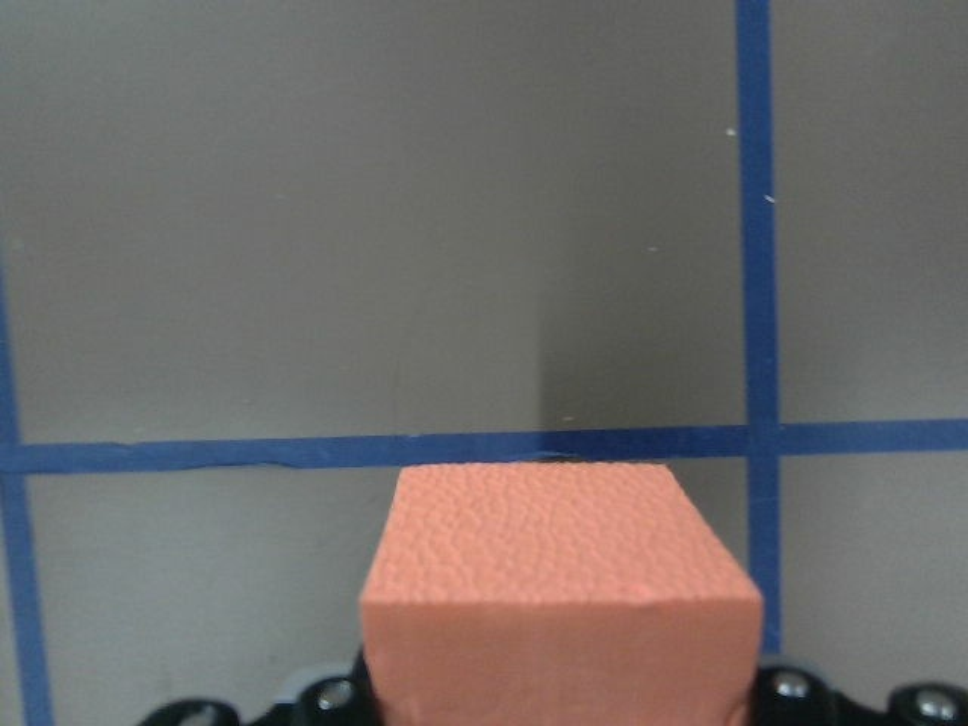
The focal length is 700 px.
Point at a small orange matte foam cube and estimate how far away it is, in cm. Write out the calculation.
Pixel: (539, 593)
Edge pixels: (363, 594), (758, 594)
Size in the image = 758 − 363 = 395 px
Actual size ≈ 6.6 cm
Distance = focal length × actual size / size in the image = 700 × 6.6 / 395 = 11.7 cm
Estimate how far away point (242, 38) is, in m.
0.205
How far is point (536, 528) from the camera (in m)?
0.135
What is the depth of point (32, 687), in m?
0.227
